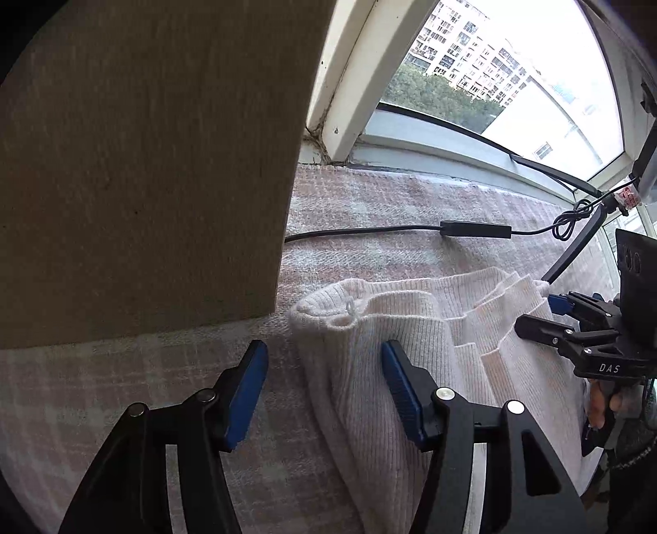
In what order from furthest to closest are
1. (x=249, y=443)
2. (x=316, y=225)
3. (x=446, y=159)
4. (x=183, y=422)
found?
(x=446, y=159) → (x=316, y=225) → (x=249, y=443) → (x=183, y=422)

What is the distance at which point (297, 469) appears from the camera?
0.093 meters

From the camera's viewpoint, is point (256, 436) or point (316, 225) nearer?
point (256, 436)

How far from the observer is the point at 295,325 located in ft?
0.367

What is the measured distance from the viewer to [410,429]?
73mm

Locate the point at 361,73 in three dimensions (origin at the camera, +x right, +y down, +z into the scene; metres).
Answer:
(0.020, -0.115, 0.108)

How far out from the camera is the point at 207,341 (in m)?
0.104

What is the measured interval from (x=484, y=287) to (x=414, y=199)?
84 millimetres

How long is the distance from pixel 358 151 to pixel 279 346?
14.3 cm

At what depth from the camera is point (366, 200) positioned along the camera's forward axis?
5.99 inches

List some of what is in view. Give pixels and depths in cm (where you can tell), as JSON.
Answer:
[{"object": "white ribbed knit garment", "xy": [394, 325], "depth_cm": 11.2}, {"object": "wooden board", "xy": [144, 164]}, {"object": "pink checked cloth", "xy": [370, 206], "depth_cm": 15.1}]

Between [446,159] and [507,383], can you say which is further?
[446,159]

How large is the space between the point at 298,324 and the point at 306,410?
0.041 m

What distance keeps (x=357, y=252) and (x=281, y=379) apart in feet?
0.253

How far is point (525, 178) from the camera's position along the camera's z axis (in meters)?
0.277

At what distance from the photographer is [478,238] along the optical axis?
184 mm

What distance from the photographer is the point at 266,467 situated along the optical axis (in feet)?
0.295

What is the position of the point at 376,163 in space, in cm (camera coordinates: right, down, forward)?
(3.7, -8.3, 16.8)
